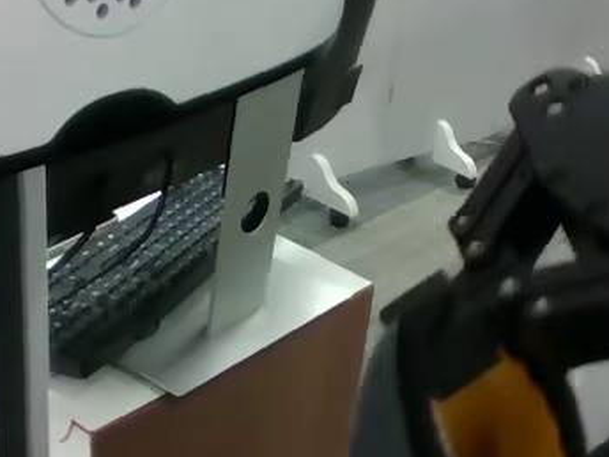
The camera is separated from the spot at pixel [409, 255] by 2.16 m.
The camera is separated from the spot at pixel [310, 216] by 2.25 m.
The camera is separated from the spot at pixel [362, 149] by 2.34 m.
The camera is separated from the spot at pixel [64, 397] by 0.86 m.
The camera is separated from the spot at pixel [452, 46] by 2.40 m.
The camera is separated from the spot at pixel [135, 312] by 0.91 m.
